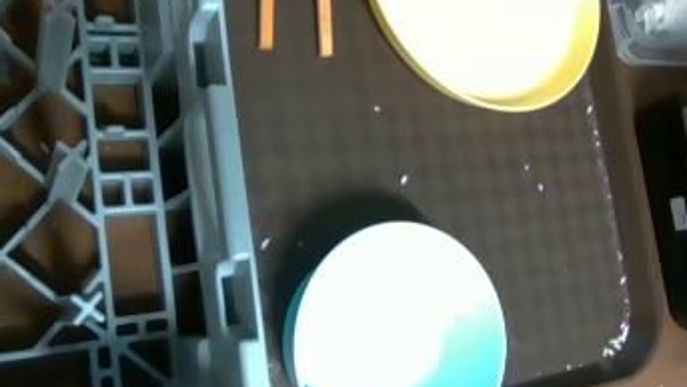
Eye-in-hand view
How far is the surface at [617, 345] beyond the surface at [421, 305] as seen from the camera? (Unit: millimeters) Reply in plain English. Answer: Around 80 millimeters, I think.
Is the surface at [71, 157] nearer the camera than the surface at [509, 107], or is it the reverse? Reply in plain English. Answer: The surface at [71, 157] is closer.
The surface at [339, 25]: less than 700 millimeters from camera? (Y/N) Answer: Y
